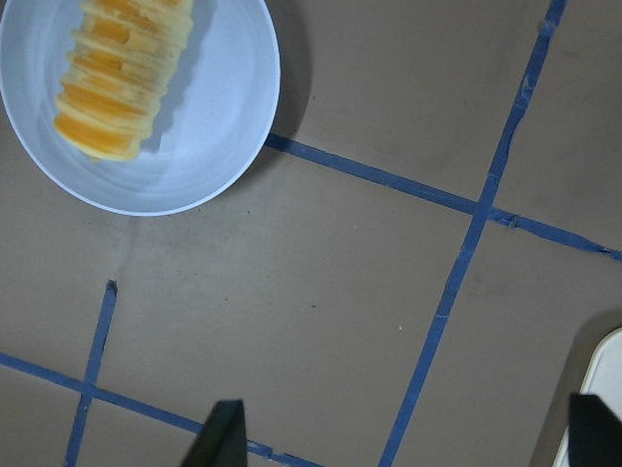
**To point directly at the bread, which way does the arm need to shift in the wrist camera view, upward or downward?**
Up.

**Distance from the jaw tips to the bread along the approach axis (cm)?**
~19.0 cm.

**The bread, left or right of the fingertips, and how much (cm)?**
Left: 16.5 cm.

